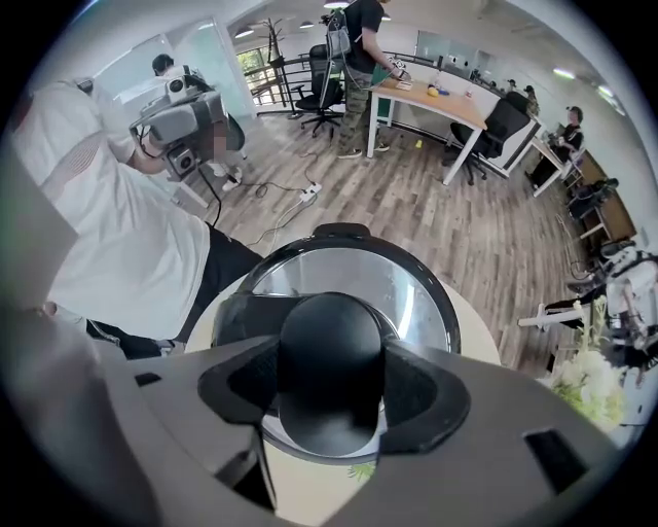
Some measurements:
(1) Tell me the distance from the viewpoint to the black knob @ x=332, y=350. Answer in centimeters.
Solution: 8.7 centimeters.
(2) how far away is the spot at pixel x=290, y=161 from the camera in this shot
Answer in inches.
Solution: 65.1 inches.
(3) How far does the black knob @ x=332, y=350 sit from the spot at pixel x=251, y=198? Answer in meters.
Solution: 1.816 meters.
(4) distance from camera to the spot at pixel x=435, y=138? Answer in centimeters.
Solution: 166.2 centimeters.
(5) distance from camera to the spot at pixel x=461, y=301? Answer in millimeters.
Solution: 327 millimeters.
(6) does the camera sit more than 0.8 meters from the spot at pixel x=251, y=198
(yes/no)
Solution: Yes.
